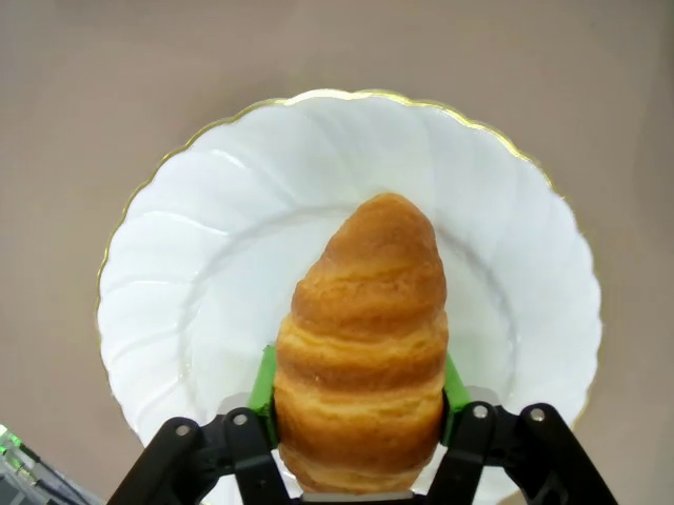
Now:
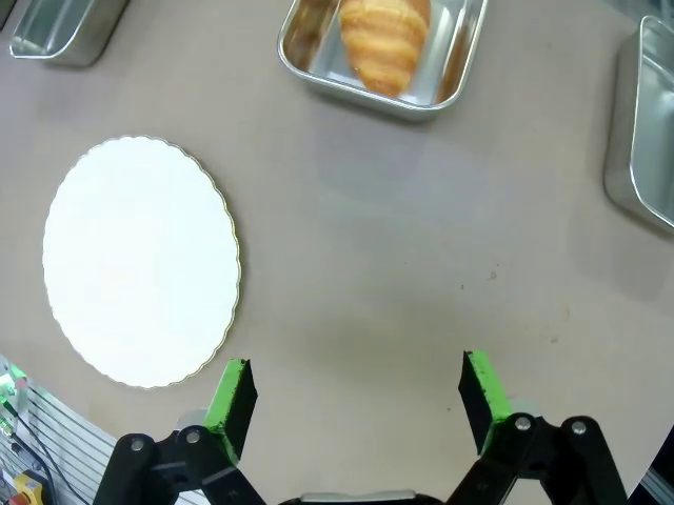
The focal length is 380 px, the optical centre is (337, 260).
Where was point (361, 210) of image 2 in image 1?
out of view
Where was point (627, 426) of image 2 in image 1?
out of view
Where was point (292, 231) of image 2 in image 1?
[647, 333]
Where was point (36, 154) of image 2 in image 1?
[55, 105]
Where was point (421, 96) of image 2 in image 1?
out of view
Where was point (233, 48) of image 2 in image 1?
out of view
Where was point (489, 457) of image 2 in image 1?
on the gripper
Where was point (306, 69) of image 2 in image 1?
out of view
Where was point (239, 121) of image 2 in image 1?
[616, 130]
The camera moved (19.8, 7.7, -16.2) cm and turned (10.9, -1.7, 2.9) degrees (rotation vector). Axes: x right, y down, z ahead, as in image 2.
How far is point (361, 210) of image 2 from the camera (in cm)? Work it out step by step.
Same point in image 1: out of view, so can't triangulate
Depth by eye ≈ 28.6 cm
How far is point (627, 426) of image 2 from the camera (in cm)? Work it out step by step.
Same point in image 1: out of view, so can't triangulate
Depth by eye ≈ 27.8 cm
